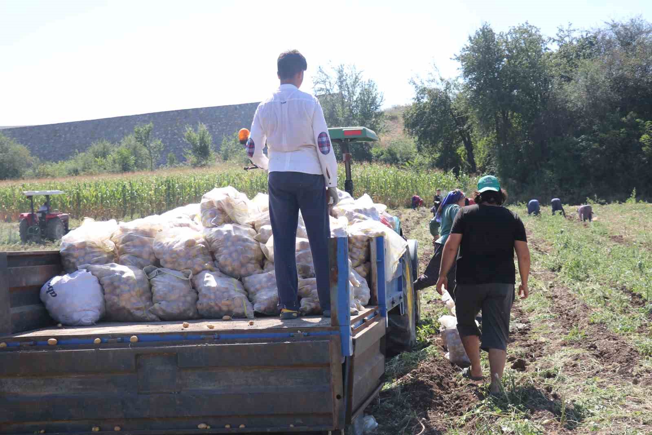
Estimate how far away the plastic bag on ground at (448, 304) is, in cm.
670.5
